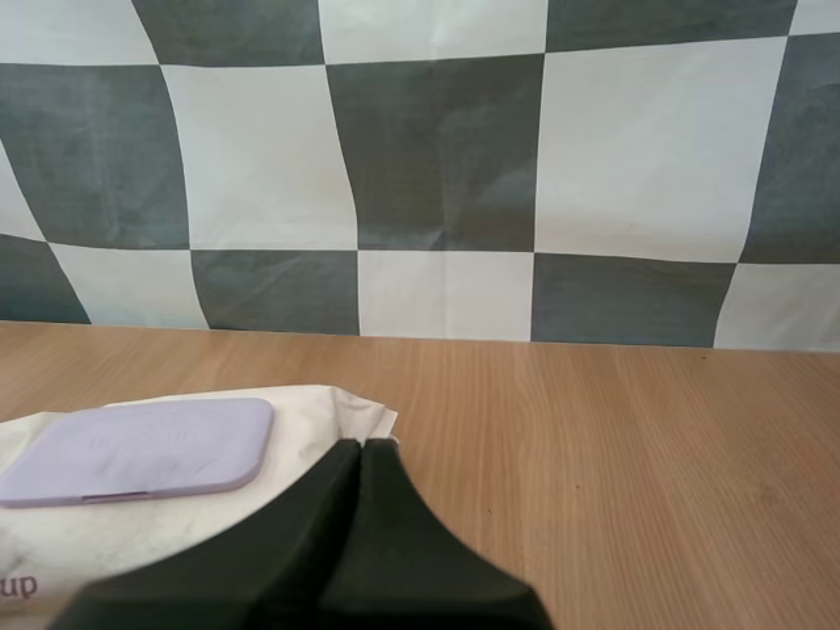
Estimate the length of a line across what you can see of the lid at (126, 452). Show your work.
Physical size ≈ 11.2 cm
Edges: (14, 462), (267, 441)
Apparent size = √((267 − 14)² + (462 − 441)²) = 254 px
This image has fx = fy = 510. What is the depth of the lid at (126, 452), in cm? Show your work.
Depth = focal length × physical size ÷ apparent size = 510 × 11.2 ÷ 254 = 22.5 cm
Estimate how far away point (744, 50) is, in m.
0.338
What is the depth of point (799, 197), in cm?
37.0
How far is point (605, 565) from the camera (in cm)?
25.8
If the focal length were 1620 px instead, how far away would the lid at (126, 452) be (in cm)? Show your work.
Depth = focal length × physical size ÷ apparent size = 1620 × 11.2 ÷ 254 = 71.4 cm
